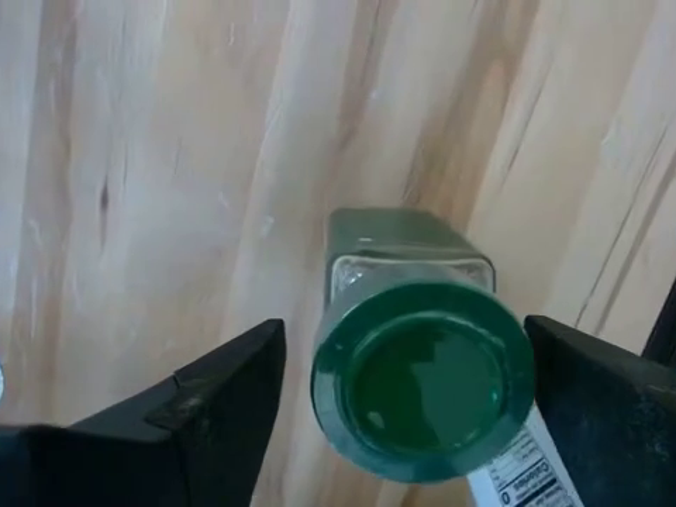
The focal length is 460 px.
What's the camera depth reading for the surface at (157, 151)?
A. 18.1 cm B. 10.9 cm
A
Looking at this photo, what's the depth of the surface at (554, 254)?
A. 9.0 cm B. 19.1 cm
B
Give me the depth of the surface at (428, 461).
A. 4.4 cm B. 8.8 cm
B
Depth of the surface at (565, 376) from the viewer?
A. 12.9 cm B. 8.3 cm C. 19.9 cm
B
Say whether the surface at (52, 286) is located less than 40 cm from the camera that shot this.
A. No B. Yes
B
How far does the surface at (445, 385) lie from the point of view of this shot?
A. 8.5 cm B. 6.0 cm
A
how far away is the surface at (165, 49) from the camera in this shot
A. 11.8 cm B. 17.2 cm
B
